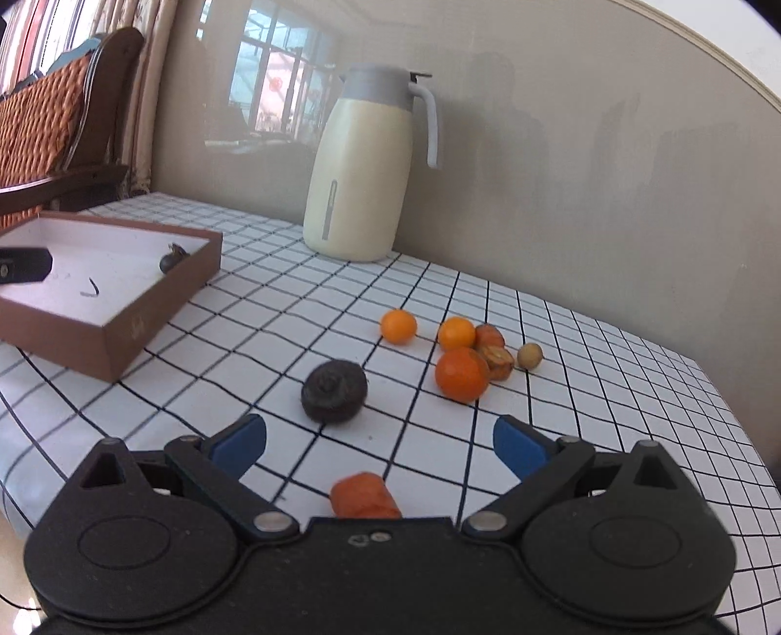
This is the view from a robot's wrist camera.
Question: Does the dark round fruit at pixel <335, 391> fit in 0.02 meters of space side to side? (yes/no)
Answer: no

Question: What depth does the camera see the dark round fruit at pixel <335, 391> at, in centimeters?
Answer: 21.8 centimeters from the camera.

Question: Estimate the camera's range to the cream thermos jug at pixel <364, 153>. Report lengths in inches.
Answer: It's 16.4 inches away.

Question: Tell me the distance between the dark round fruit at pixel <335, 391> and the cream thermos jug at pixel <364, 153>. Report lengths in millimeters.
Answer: It's about 327 millimeters.

